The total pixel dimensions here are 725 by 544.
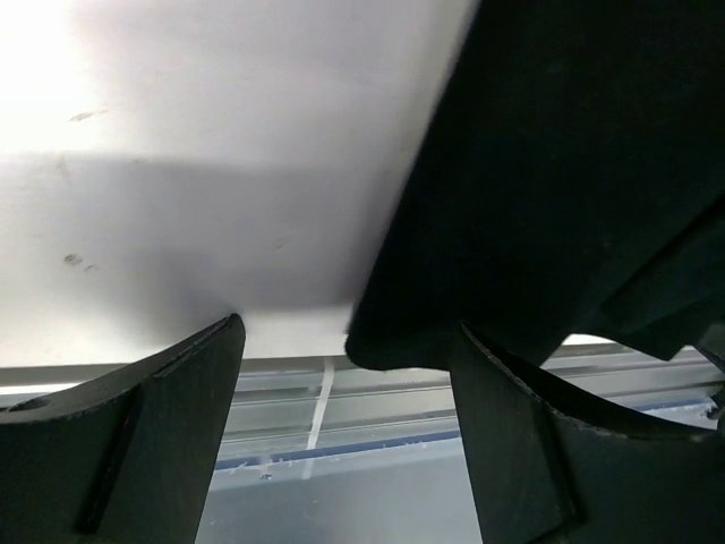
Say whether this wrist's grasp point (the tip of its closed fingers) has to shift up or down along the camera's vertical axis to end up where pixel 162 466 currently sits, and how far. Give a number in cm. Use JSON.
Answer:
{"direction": "down", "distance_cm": 2.3}

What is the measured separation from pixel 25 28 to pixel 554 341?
17.0 centimetres

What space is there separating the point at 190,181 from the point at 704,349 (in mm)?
244

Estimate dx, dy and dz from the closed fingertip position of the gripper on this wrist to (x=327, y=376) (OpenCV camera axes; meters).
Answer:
(-0.008, 0.025, 0.035)

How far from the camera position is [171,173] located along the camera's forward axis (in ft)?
0.355

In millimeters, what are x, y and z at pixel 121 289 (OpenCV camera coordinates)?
(-69, 4, 128)

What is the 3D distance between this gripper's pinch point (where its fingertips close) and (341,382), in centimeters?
4.9

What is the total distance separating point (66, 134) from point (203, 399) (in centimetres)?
7.0

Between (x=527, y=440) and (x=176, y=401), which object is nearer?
(x=527, y=440)

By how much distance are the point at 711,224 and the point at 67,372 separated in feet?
0.693

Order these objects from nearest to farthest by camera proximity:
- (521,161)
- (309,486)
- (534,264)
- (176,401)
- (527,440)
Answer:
(527,440) < (176,401) < (521,161) < (534,264) < (309,486)

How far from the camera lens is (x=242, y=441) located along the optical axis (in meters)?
0.201

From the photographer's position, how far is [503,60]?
0.346 ft

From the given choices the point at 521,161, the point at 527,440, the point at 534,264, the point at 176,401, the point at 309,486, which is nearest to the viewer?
the point at 527,440

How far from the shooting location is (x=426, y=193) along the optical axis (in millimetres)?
128

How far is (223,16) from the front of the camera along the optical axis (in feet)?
0.291

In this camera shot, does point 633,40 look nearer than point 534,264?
Yes

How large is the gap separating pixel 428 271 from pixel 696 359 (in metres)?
0.236

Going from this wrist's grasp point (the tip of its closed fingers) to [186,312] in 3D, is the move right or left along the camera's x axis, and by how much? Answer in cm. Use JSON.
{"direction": "left", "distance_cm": 4.9}

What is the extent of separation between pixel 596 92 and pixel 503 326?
7.9 cm

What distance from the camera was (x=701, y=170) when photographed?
0.128 meters

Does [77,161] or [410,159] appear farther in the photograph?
[410,159]

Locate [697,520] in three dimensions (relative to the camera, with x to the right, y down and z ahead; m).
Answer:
(0.033, 0.024, 0.044)

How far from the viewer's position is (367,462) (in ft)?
0.813

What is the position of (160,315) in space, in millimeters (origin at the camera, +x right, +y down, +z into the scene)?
(-63, 13, 138)

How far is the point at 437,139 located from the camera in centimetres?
11.9

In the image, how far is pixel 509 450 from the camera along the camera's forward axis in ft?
0.288
